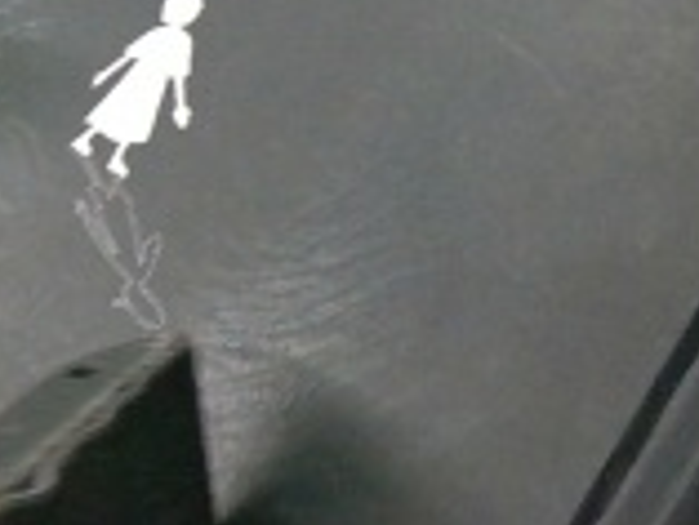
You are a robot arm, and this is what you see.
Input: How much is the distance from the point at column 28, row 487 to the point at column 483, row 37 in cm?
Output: My estimate is 6.7 cm.
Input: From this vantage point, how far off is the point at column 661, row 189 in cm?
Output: Around 9.1 cm.
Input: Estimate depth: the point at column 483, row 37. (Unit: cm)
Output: The depth is 10.8 cm.
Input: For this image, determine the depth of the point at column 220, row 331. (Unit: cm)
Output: Approximately 11.0 cm.
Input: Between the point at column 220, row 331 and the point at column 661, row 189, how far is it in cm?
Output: 5.0 cm or so.
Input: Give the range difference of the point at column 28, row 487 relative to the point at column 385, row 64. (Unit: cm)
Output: Looks like -4.6 cm.
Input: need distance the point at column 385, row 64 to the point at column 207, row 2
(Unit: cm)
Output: Looks like 3.0 cm.
